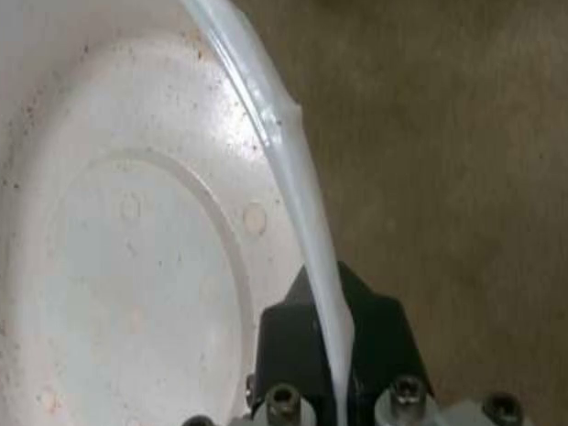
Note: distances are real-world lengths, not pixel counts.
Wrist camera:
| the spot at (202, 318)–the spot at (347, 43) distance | 603mm. |
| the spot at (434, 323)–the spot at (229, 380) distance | 606mm. |
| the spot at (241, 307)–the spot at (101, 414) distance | 88mm. |
